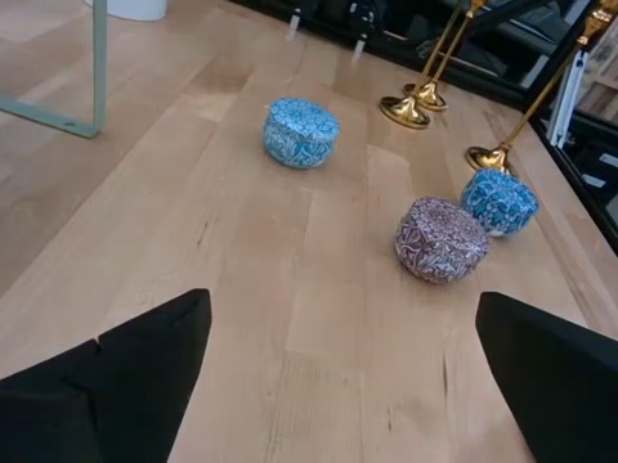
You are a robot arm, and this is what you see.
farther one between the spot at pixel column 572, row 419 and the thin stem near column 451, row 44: thin stem near column 451, row 44
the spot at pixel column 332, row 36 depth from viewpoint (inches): 26.2
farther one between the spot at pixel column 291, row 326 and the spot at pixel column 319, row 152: spot at pixel column 319, row 152
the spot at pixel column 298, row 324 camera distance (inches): 9.7
